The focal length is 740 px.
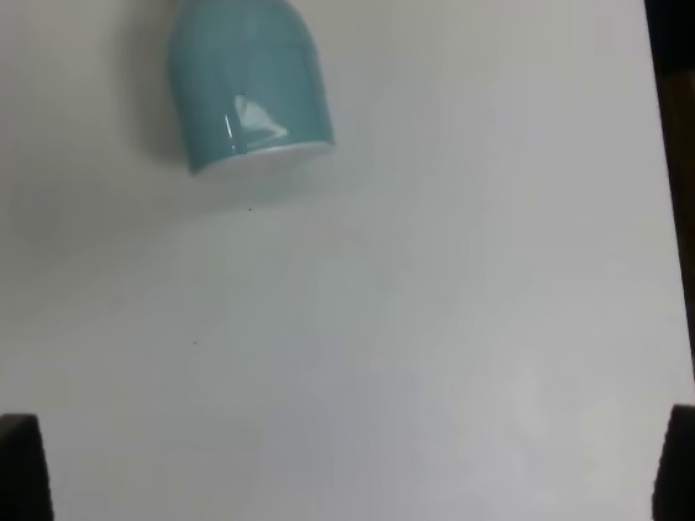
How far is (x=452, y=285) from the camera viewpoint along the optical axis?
379mm

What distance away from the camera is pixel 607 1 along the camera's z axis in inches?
15.29

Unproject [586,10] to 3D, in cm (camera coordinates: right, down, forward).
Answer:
(12.2, -12.7, 38.7)

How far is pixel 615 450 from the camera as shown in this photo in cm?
38.6

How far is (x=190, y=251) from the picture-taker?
366mm

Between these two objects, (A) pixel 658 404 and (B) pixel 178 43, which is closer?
(B) pixel 178 43

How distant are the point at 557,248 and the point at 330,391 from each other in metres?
0.138

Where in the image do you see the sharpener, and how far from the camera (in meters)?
(248, 78), 0.282 meters

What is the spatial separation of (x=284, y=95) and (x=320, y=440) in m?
0.175

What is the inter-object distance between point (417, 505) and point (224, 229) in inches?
6.69

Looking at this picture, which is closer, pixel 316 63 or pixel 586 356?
pixel 316 63

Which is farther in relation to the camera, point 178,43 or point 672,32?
point 672,32

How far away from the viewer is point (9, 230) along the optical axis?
0.357 m

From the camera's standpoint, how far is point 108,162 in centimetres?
36.2

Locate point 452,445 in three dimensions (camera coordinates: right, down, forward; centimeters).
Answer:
(5.3, 9.4, 37.8)

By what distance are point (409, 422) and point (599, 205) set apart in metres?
0.148

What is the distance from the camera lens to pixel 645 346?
0.388 meters

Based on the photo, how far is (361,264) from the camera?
37.4cm
